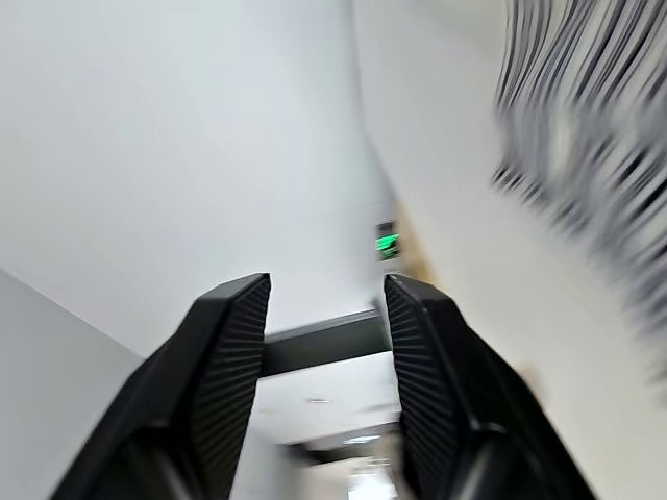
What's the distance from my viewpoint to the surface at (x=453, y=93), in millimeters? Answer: 361 millimeters.
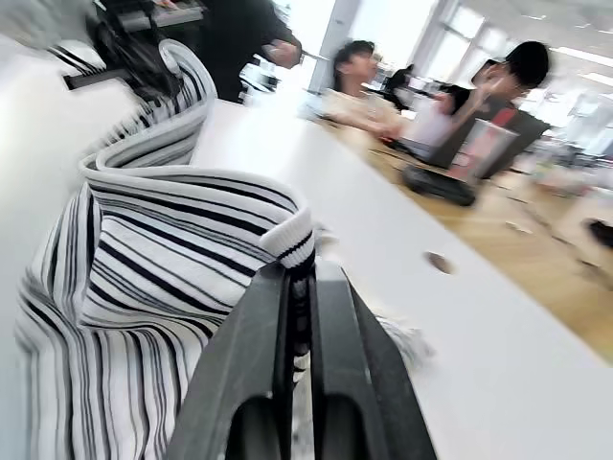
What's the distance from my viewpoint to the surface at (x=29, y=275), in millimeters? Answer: 197 millimeters.
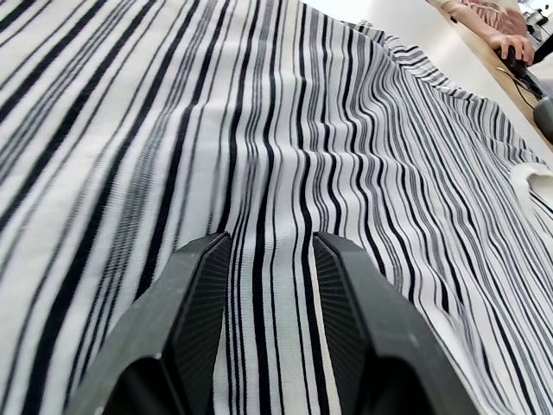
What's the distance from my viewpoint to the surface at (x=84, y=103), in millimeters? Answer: 108 millimeters.
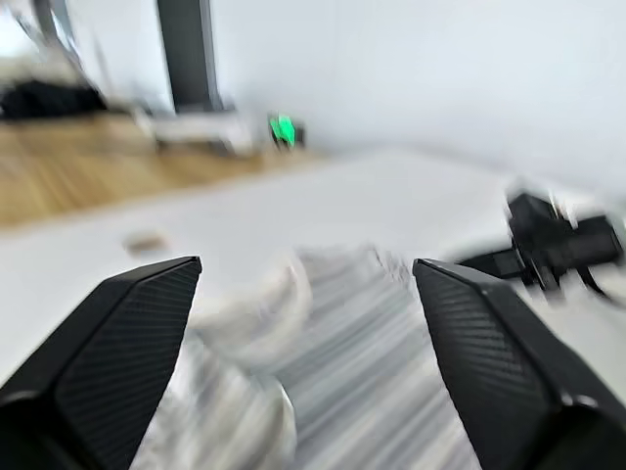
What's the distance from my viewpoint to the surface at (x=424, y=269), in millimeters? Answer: 95 millimeters.
